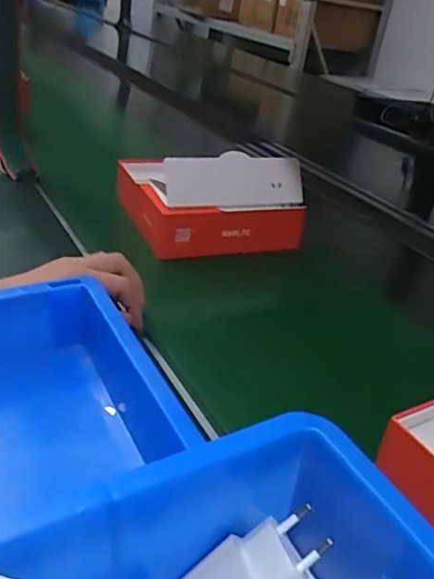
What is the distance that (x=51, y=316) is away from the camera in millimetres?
403

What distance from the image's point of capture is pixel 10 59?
704 mm

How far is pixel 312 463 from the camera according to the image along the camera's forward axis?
262 mm

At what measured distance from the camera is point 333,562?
0.862 ft

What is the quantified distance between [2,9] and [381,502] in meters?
0.724

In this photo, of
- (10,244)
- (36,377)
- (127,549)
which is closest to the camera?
(127,549)

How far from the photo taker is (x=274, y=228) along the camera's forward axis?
64.9 centimetres

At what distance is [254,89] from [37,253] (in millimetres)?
1644

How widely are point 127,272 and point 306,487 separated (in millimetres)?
262

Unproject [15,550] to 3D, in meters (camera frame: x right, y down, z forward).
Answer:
(-0.075, 0.097, 0.204)

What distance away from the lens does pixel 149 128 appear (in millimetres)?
1462

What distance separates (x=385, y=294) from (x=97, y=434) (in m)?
0.424

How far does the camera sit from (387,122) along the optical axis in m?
1.396

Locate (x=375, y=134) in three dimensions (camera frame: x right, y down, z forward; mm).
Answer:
(423, -414, 1455)

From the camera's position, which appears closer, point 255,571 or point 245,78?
point 255,571

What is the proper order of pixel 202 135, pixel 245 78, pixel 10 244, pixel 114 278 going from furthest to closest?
pixel 245 78, pixel 202 135, pixel 10 244, pixel 114 278

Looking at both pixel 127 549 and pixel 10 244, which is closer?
pixel 127 549

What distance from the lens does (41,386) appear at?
385 millimetres

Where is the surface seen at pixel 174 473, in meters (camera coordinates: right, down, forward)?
(-0.018, 0.076, 0.229)

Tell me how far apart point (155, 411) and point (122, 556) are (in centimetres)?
12.7

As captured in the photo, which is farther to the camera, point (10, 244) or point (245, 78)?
point (245, 78)

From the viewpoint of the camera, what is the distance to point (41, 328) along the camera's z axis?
0.403 metres

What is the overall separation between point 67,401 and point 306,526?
18.4 centimetres
